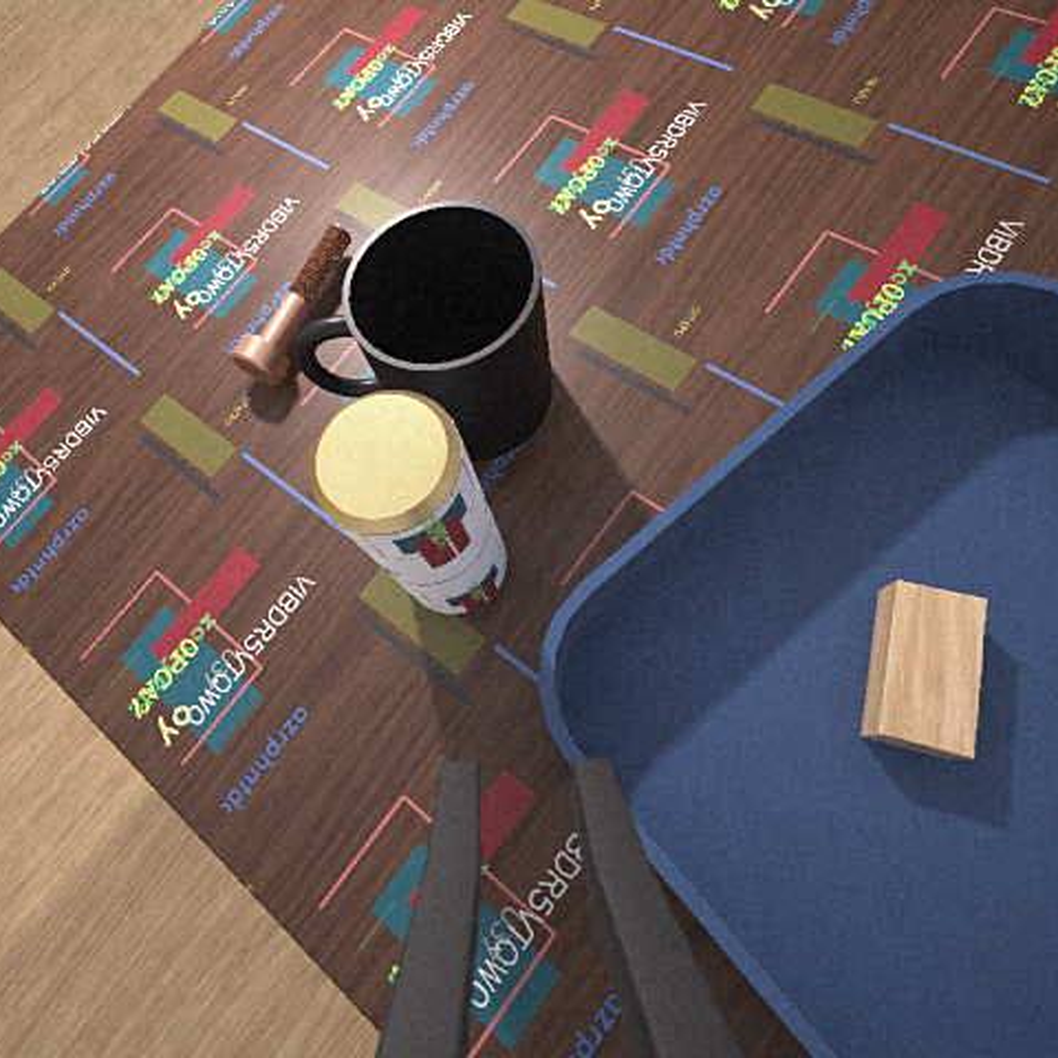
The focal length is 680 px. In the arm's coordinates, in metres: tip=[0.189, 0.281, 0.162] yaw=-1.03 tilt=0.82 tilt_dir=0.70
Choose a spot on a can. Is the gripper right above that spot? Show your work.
Can: pixel (411, 499)
Where the gripper would land if it went straight down: (564, 770)
Error right in the picture ≈ -0.038 m
Error up in the picture ≈ 0.084 m
Picture right, in the arm's axes = (cos(yaw), sin(yaw)) = (cos(-1.03), sin(-1.03)) = (0.515, -0.857)
Picture up, in the arm's axes = (-sin(yaw), cos(yaw)) = (0.857, 0.515)
Move = error right × picture right + error up × picture up = -0.038 × (0.515, -0.857) + 0.084 × (0.857, 0.515) = (0.052, 0.076) m
New position = tip + move = (0.189, 0.281) + (0.052, 0.076) = (0.241, 0.357) m
Length of the move = √(0.052² + 0.076²) = 0.092 m
Lined up (within 0.02 m)? 0.092 ≥ 0.02, so no
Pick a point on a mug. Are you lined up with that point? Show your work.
Mug: pixel (441, 314)
Where the gripper would land if it went straight down: (564, 770)
Error right in the picture ≈ -0.052 m
Error up in the picture ≈ 0.239 m
Picture right, in the arm's axes = (cos(yaw), sin(yaw)) = (cos(-1.03), sin(-1.03)) = (0.515, -0.857)
Picture up, in the arm's axes = (-sin(yaw), cos(yaw)) = (0.857, 0.515)
Move = error right × picture right + error up × picture up = -0.052 × (0.515, -0.857) + 0.239 × (0.857, 0.515) = (0.178, 0.168) m
New position = tip + move = (0.189, 0.281) + (0.178, 0.168) = (0.367, 0.449) m
Length of the move = √(0.178² + 0.168²) = 0.245 m
Lined up (within 0.02 m)? 0.245 ≥ 0.02, so no
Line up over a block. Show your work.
Block: pixel (926, 671)
Where the gripper would land if it went straight down: (564, 770)
Error right in the picture ≈ 0.148 m
Error up in the picture ≈ 0.036 m
Picture right, in the arm's axes = (cos(yaw), sin(yaw)) = (cos(-1.03), sin(-1.03)) = (0.515, -0.857)
Picture up, in the arm's axes = (-sin(yaw), cos(yaw)) = (0.857, 0.515)
Move = error right × picture right + error up × picture up = 0.148 × (0.515, -0.857) + 0.036 × (0.857, 0.515) = (0.107, -0.108) m
New position = tip + move = (0.189, 0.281) + (0.107, -0.108) = (0.296, 0.173) m
Length of the move = √(0.107² + (-0.108)²) = 0.152 m
Lined up to begin with (within 0.02 m)? 0.152 ≥ 0.02, so no
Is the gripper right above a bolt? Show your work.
Bolt: pixel (292, 314)
Where the gripper would land if it went straight down: (564, 770)
Error right in the picture ≈ -0.140 m
Error up in the picture ≈ 0.251 m
Picture right, in the arm's axes = (cos(yaw), sin(yaw)) = (cos(-1.03), sin(-1.03)) = (0.515, -0.857)
Picture up, in the arm's axes = (-sin(yaw), cos(yaw)) = (0.857, 0.515)
Move = error right × picture right + error up × picture up = -0.140 × (0.515, -0.857) + 0.251 × (0.857, 0.515) = (0.143, 0.249) m
New position = tip + move = (0.189, 0.281) + (0.143, 0.249) = (0.332, 0.530) m
Length of the move = √(0.143² + 0.249²) = 0.287 m
Lined up (within 0.02 m)? 0.287 ≥ 0.02, so no
